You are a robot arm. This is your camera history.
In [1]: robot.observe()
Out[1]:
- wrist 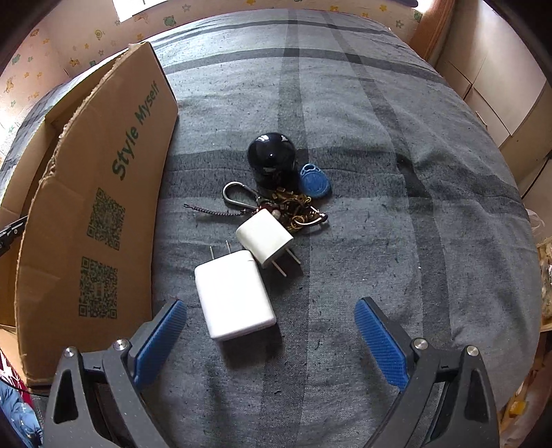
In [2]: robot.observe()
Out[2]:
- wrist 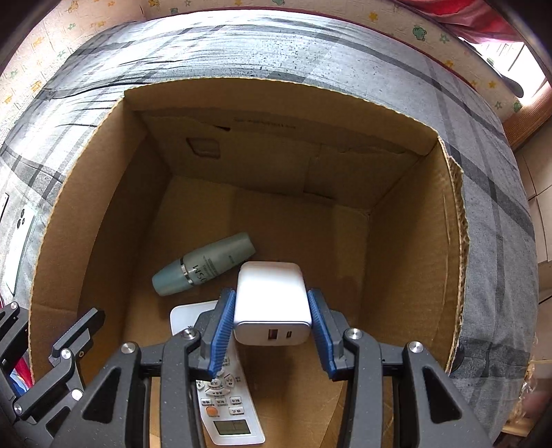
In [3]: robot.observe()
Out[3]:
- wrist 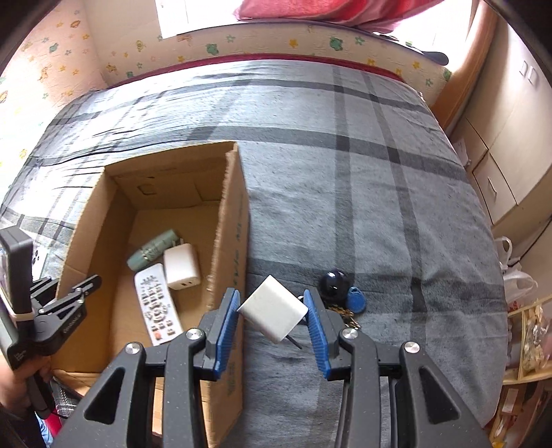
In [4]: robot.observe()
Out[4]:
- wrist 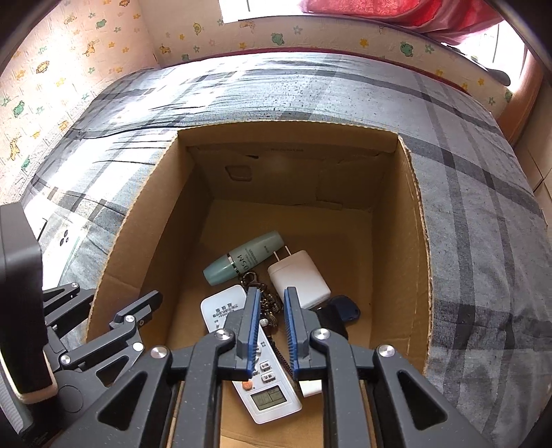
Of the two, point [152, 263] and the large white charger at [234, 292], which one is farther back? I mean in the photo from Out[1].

point [152, 263]

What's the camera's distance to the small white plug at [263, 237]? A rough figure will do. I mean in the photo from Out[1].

about 14 centimetres

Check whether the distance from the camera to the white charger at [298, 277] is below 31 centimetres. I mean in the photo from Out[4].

yes

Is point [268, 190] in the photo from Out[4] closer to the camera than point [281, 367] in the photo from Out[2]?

no

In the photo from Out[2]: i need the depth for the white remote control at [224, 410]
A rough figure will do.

about 12 centimetres

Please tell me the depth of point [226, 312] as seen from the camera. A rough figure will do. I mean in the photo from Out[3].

about 9 centimetres

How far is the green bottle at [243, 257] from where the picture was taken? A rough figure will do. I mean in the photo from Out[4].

about 21 centimetres

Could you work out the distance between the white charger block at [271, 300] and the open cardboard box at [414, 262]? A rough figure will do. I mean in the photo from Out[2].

about 9 centimetres

